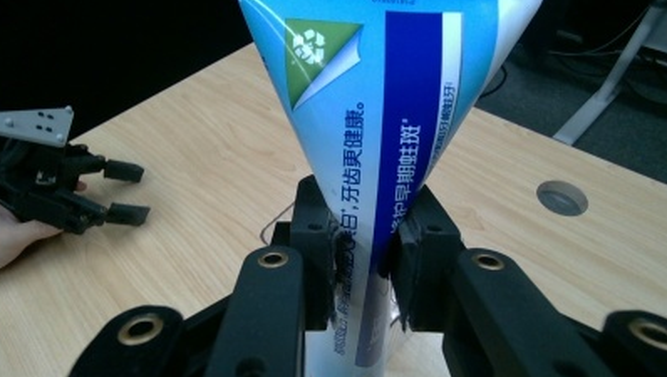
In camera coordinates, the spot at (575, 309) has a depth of 310 millimetres.
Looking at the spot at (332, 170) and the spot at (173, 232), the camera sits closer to the spot at (332, 170).
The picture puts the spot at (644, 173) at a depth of 1197 millimetres.
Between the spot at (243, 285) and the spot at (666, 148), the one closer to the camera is the spot at (243, 285).
